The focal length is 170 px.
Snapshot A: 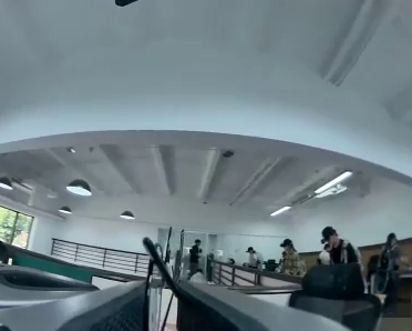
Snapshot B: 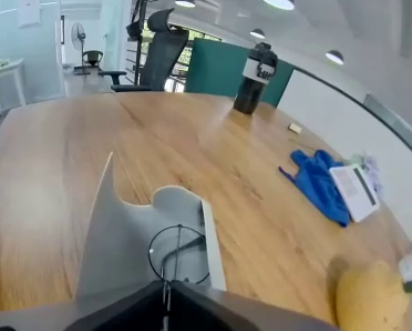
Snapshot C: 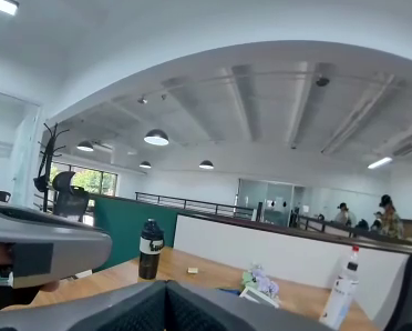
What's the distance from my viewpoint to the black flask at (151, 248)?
Approx. 0.49 m
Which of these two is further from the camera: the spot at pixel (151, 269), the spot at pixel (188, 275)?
The spot at pixel (188, 275)
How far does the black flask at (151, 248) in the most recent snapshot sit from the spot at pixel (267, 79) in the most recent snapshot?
Approx. 3.72 m
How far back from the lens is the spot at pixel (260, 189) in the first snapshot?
Approx. 4.98 m
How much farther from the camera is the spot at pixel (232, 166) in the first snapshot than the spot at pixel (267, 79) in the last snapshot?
1.14 m
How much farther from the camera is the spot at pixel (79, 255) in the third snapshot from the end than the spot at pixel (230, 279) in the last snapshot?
3.70 m
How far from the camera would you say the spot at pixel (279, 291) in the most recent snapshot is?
Approx. 0.55 m
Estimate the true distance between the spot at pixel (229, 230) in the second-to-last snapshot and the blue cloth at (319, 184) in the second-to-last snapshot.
Approx. 0.23 m
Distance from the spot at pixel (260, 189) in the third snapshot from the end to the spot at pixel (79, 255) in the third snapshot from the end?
Approx. 6.59 m
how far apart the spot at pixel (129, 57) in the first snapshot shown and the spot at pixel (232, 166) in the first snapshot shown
Approx. 3.33 m
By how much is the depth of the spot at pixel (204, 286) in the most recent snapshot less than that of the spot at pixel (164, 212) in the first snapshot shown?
4.91 m
